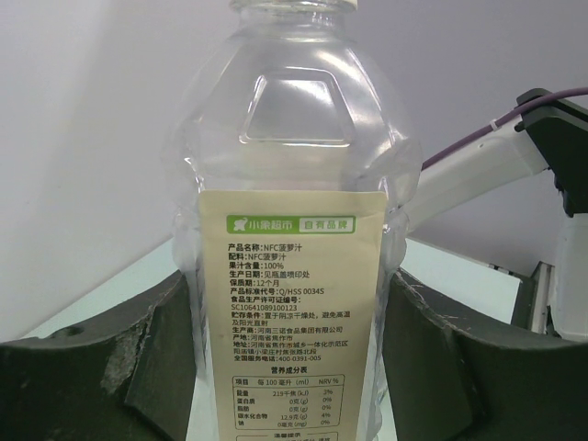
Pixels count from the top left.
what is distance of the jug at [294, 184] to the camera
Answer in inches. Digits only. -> 4.3
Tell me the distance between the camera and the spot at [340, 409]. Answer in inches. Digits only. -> 5.1
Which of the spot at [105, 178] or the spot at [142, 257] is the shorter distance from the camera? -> spot at [105, 178]
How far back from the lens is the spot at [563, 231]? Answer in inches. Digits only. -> 15.0
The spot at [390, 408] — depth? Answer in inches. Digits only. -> 20.6
